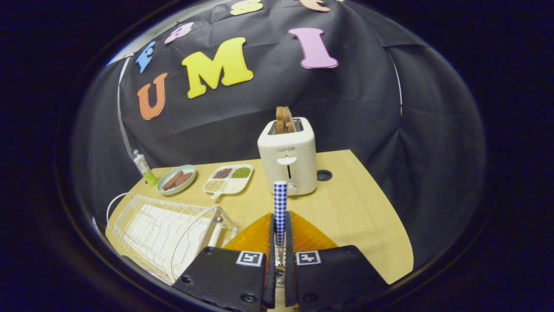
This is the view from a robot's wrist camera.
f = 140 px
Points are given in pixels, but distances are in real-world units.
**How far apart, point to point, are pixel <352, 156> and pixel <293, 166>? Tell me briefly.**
About 11.4 inches.

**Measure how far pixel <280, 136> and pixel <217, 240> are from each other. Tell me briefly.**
Just about 11.2 inches.

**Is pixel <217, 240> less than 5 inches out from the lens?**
No

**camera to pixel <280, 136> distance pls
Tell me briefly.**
Pixel <280, 136> sits about 11.0 inches away.

